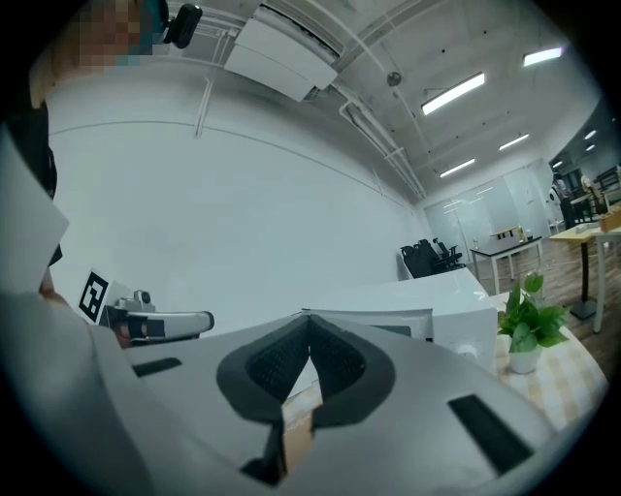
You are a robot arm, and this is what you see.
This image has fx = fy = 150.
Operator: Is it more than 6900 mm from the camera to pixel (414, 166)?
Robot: No
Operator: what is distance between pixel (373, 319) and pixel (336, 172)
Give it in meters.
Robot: The 3D distance between pixel (373, 319) and pixel (336, 172) comes to 1.542 m.
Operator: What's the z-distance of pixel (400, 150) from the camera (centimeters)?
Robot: The z-distance from the camera to pixel (400, 150) is 197.3 cm.
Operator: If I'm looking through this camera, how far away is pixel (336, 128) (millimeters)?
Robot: The camera sees pixel (336, 128) at a depth of 1952 mm.
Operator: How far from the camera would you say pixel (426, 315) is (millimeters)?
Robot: The camera sees pixel (426, 315) at a depth of 189 mm.
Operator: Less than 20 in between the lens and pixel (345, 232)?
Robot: No
